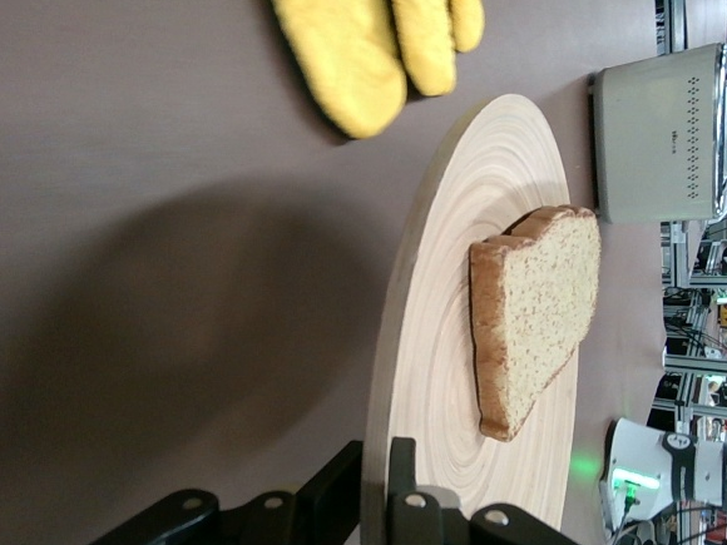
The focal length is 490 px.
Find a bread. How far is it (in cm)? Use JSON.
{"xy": [534, 316], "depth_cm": 24.9}
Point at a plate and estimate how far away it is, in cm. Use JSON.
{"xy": [439, 358], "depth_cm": 20.3}
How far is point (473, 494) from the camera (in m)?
0.246
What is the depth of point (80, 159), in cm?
19.5
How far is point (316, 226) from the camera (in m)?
0.302
